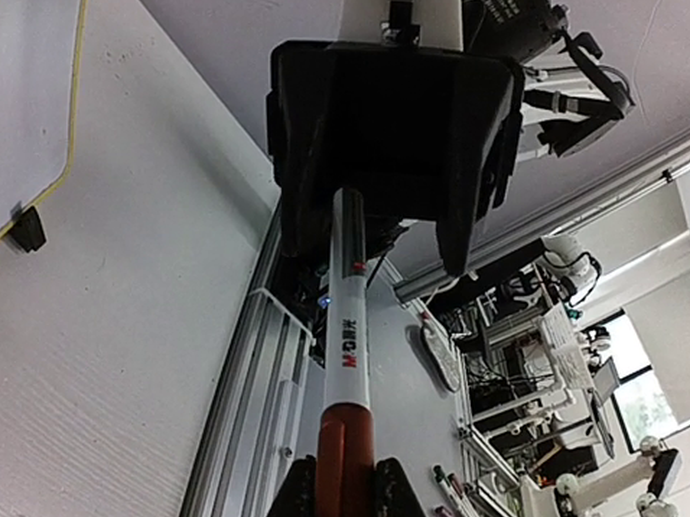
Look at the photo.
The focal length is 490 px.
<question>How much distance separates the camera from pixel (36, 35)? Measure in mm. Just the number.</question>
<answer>237</answer>
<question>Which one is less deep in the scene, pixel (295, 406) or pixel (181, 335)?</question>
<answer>pixel (181, 335)</answer>
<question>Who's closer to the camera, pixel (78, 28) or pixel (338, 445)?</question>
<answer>pixel (338, 445)</answer>
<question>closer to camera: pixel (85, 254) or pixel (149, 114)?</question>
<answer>pixel (85, 254)</answer>
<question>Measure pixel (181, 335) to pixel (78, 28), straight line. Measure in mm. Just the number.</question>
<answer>269</answer>
